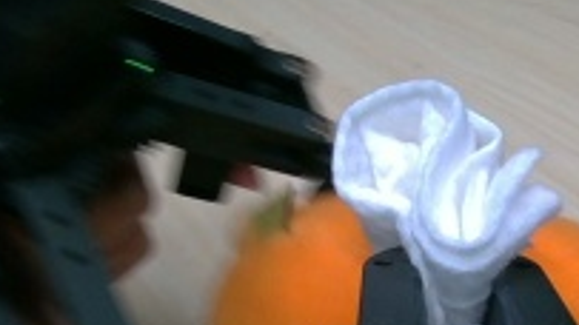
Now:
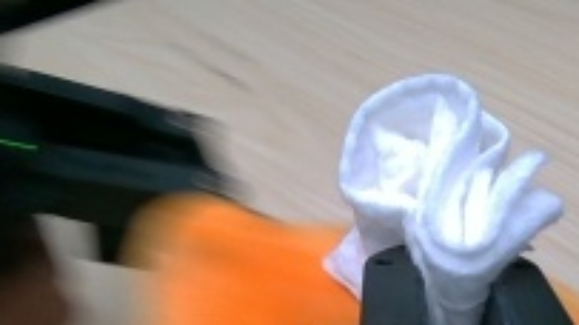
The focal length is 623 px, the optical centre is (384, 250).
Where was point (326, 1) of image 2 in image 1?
[381, 4]
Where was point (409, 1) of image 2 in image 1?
[464, 9]
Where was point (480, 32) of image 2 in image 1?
[537, 46]
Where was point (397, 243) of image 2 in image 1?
moved
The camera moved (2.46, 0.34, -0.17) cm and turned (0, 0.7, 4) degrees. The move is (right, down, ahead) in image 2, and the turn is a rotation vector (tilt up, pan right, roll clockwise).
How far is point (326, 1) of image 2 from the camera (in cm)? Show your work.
In image 1: (381, 4)
Lens distortion: small
Without the rotation = (381, 4) rotated by (0, -0.7, -4) degrees = (356, 5)
Shift in x = 356 - 326 = 30 px
Pixels from centre = 356 - 384 = -28 px
Depth = (focal length * move right - pixels from centre * move ahead) / shift = (623 * 2.46 - (-28) * (-0.17)) / 30 = (1532.58 - 4.76) / 30 = 1527.82 / 30 = 50.9 cm
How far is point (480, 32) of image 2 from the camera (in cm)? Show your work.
In image 1: (537, 46)
Lens distortion: small
Without the rotation = (537, 46) rotated by (0, -0.7, -4) degrees = (514, 37)
Shift in x = 514 - 480 = 34 px
Pixels from centre = 514 - 384 = 130 px
Depth = (focal length * move right - pixels from centre * move ahead) / shift = (623 * 2.46 - 130 * (-0.17)) / 34 = (1532.58 - (-22.1)) / 34 = 1554.68 / 34 = 45.7 cm
